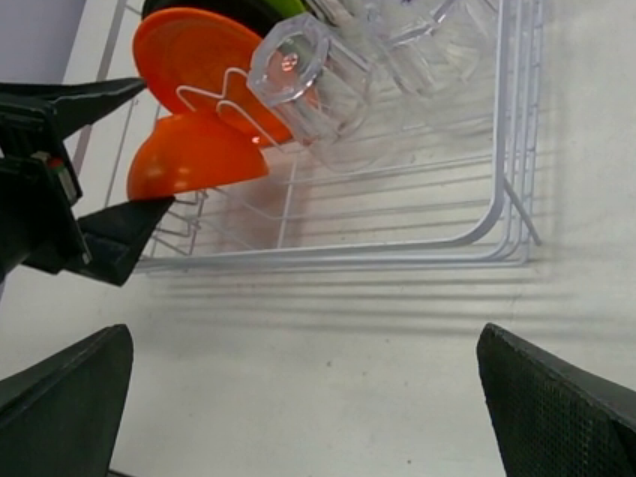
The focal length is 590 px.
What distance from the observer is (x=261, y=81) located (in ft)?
1.28

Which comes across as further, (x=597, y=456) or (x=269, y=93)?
(x=269, y=93)

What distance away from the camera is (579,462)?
9.7 centimetres

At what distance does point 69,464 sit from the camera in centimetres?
11.1

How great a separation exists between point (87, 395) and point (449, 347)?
28.3 centimetres

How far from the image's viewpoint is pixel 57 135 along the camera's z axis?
0.33 metres

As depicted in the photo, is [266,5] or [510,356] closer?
[510,356]

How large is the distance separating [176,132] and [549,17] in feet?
0.90

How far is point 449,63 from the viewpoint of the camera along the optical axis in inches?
13.58

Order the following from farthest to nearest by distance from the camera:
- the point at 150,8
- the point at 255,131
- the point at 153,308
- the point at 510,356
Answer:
the point at 153,308 → the point at 255,131 → the point at 150,8 → the point at 510,356

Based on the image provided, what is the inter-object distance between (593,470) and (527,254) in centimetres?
27.8

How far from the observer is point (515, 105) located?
37.7cm

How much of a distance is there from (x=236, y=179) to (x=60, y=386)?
1.092 ft

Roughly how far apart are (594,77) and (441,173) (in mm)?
111

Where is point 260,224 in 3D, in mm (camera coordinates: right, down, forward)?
(-50, -12, 513)

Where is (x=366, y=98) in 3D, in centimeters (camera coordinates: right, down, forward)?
(3.3, -9.4, 40.1)

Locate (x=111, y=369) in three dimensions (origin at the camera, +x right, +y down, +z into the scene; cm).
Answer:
(-4.8, 3.0, 13.5)

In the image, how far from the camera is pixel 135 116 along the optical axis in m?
0.72

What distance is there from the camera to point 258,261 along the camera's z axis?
19.16 inches

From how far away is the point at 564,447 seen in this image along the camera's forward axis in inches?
4.05

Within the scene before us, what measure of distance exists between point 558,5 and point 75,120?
0.32 metres

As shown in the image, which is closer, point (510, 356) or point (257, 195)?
point (510, 356)

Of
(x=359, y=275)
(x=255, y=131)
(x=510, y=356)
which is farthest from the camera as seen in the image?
(x=255, y=131)
